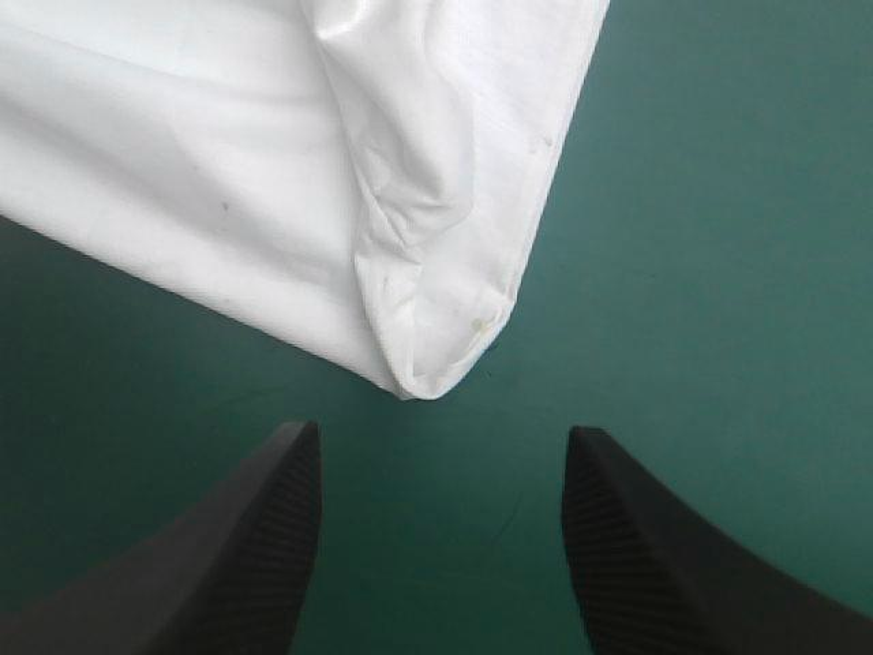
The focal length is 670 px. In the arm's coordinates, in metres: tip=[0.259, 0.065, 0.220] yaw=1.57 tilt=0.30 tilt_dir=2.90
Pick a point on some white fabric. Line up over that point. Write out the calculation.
White fabric: pixel (325, 169)
Where the gripper would land: (412, 354)
Error right in the picture ≈ -0.034 m
Error up in the picture ≈ 0.068 m
Picture right, in the arm's axes = (cos(yaw), sin(yaw)) = (cos(1.57), sin(1.57)) = (0.001, 1.000)
Picture up, in the arm's axes = (-sin(yaw), cos(yaw)) = (-1.000, 0.001)
Move = error right * picture right + error up * picture up = -0.034 * (0.001, 1.000) + 0.068 * (-1.000, 0.001) = (-0.068, -0.034) m
New position = tip + move = (0.259, 0.065) + (-0.068, -0.034) = (0.191, 0.031) m
Length of the move = sqrt((-0.068)^2 + (-0.034)^2) = 0.076 m
Lined up to begin with (within 0.02 m)? 0.076 >= 0.02, so no
